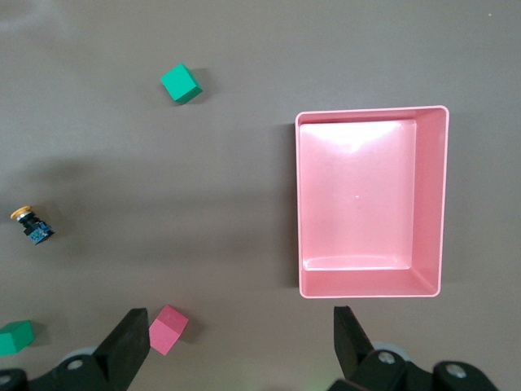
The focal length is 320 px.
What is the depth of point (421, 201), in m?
0.595
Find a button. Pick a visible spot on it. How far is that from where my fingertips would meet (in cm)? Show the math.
Where the fingertips would meet: at (241, 311), depth ≈ 16.4 cm
Button: at (32, 226), depth ≈ 64.8 cm
Forward = object depth - fingertip depth = 64.8 - 16.4 = 48.4 cm
Right of the fingertips ≈ -46.8 cm
Down from the fingertips ≈ 0.1 cm
Straight-line distance = √(forward² + right² + down²) = √(48.4² + (-46.8)² + 0.1²) = 67.3 cm
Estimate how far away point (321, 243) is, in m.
0.646
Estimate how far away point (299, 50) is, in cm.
58.7
